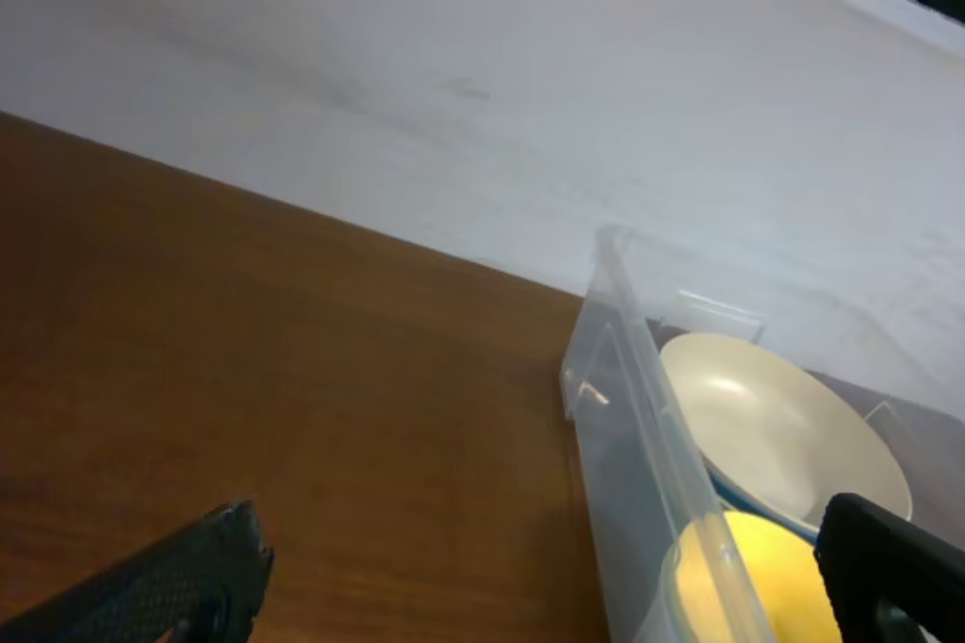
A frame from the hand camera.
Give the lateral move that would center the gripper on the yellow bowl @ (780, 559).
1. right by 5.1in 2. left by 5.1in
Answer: 1
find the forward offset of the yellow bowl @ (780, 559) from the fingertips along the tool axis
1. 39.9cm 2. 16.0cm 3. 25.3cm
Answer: 2
